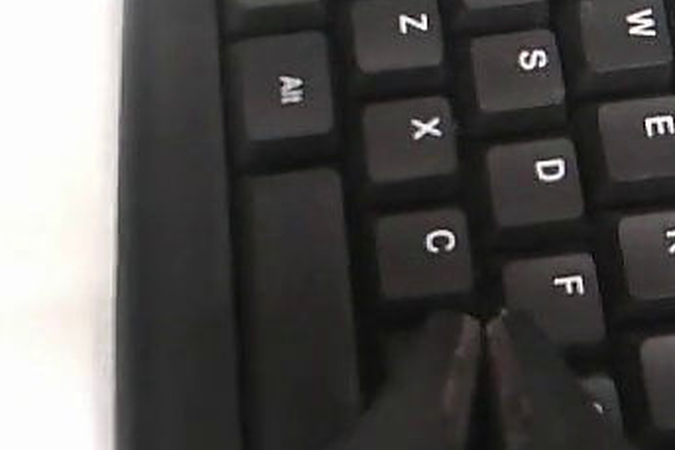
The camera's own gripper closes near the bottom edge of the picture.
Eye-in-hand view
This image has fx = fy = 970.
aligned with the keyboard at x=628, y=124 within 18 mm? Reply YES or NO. NO
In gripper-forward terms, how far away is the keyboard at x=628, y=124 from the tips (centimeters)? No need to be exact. 5 cm
